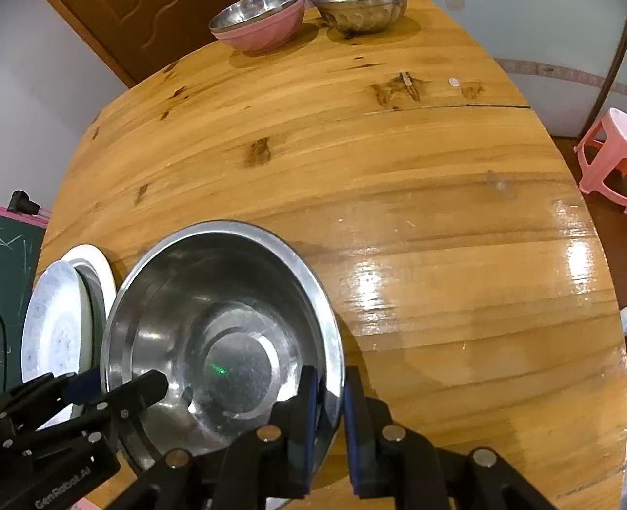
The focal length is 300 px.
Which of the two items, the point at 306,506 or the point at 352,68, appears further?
the point at 352,68

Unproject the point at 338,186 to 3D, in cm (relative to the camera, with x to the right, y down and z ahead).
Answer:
(1.7, -4.6, 19.8)

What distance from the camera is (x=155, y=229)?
238 millimetres

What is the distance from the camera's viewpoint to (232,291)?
0.172 metres

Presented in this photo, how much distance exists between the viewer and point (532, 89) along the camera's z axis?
0.692 meters

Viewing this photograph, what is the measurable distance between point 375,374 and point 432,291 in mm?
55

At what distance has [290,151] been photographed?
0.224 meters

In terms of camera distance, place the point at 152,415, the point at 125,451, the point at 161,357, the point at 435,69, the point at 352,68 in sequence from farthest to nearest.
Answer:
1. the point at 352,68
2. the point at 435,69
3. the point at 161,357
4. the point at 152,415
5. the point at 125,451

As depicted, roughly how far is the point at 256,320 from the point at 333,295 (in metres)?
0.048

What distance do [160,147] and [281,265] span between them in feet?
0.856

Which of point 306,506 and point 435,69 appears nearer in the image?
point 306,506

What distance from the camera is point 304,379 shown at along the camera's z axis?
104 millimetres

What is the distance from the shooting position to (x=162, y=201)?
249mm

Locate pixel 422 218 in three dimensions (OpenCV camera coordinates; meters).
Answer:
(0.065, -0.024, 0.172)

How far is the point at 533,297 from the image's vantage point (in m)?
0.135

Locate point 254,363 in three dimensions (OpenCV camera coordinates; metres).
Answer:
(-0.035, 0.062, 0.163)

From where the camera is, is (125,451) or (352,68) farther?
(352,68)

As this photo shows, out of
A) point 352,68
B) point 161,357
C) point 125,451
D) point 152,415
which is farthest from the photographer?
point 352,68

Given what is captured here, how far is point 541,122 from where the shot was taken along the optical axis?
0.176 meters

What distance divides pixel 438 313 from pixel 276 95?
24.4cm

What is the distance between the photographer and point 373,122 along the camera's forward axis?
214mm

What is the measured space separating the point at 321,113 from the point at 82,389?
270 millimetres

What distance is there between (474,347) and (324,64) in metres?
0.291
